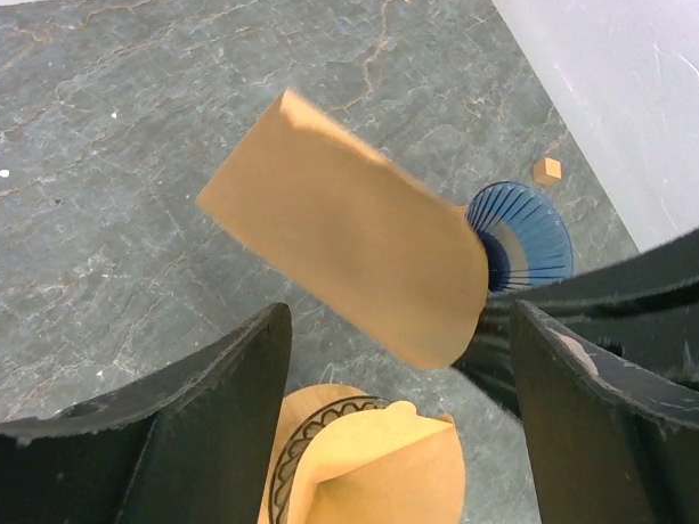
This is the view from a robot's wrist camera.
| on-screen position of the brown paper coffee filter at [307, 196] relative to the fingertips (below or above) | above |
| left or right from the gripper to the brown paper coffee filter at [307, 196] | left |
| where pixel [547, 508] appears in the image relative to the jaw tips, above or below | below |
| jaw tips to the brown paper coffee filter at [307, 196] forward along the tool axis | 2.2 cm |
